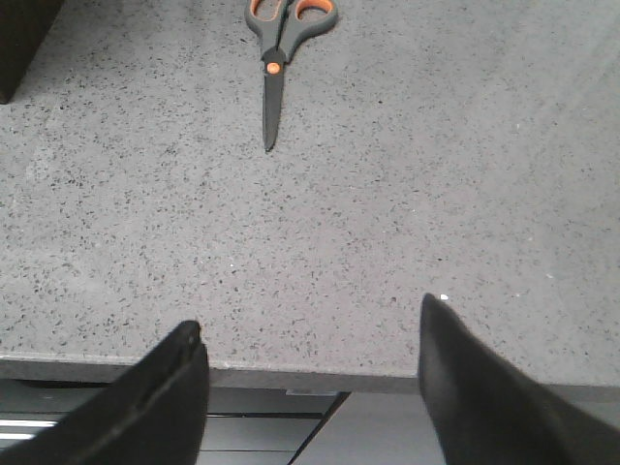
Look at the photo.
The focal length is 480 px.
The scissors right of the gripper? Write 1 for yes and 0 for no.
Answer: 0
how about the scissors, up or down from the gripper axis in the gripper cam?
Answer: up
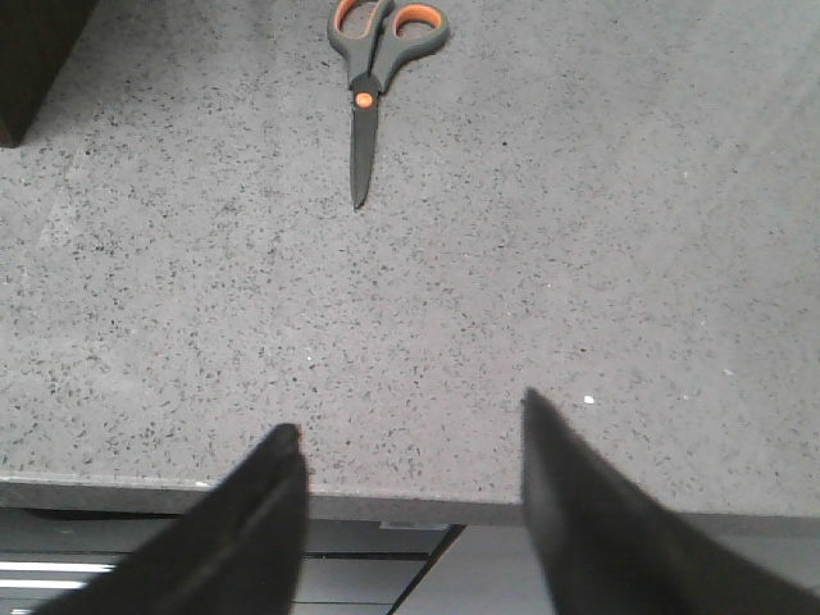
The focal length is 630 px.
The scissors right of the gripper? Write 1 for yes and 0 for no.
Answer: 0
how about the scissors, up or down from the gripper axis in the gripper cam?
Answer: up
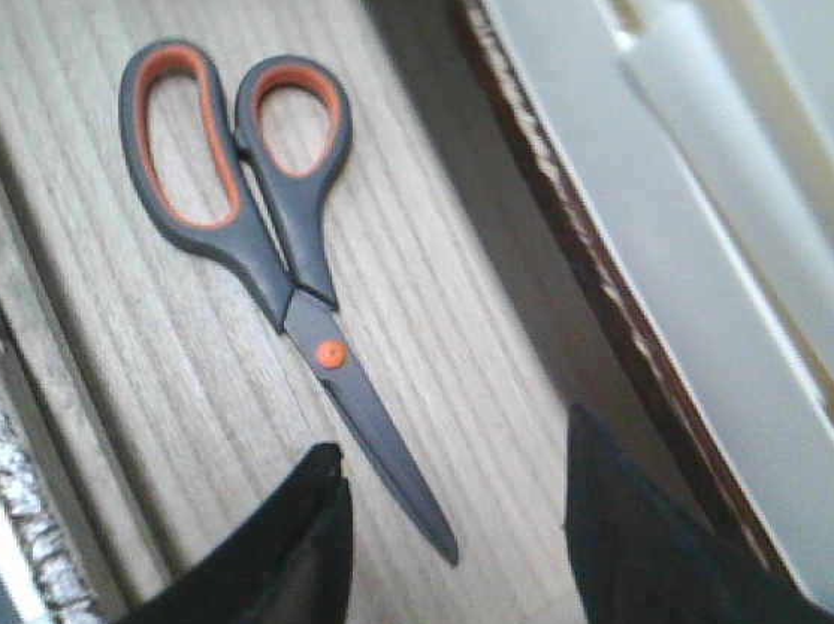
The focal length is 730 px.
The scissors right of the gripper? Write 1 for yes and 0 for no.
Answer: 0
